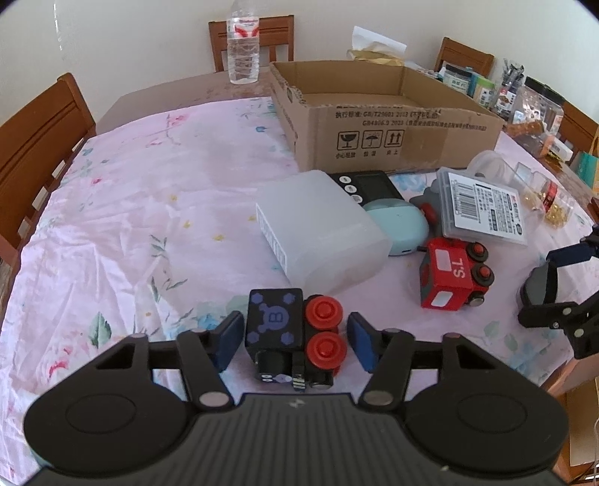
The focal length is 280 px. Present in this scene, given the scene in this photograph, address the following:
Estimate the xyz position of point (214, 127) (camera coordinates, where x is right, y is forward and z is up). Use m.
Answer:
(-0.111, 0.339, 0.168)

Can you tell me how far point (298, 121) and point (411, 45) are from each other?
5.155 ft

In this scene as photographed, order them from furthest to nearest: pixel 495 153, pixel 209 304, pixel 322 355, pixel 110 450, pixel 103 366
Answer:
pixel 495 153, pixel 209 304, pixel 322 355, pixel 103 366, pixel 110 450

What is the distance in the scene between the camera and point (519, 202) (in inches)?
7.12

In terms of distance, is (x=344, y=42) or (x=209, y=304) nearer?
(x=209, y=304)

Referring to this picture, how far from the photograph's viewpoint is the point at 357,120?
216 millimetres

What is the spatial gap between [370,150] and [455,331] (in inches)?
6.82

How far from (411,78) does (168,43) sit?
112.9 cm

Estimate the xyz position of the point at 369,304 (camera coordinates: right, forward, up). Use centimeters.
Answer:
(4.7, 17.5, -3.5)

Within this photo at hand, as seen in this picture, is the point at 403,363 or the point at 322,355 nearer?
the point at 403,363

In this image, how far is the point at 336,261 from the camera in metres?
0.158

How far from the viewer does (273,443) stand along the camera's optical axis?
45mm

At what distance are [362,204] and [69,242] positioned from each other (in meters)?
0.275

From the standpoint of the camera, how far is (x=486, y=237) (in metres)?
0.171

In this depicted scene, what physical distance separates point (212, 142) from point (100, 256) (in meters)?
0.190

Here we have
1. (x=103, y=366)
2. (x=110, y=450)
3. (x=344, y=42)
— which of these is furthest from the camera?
(x=344, y=42)

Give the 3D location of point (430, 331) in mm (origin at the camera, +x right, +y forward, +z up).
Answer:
(86, 160, -51)

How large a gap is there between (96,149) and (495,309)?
525mm

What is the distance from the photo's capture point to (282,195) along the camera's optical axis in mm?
186

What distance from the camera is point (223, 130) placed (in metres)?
0.333

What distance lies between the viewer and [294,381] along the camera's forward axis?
4.87 inches

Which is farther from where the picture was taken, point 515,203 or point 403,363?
point 515,203

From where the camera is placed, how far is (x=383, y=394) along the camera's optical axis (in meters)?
0.061
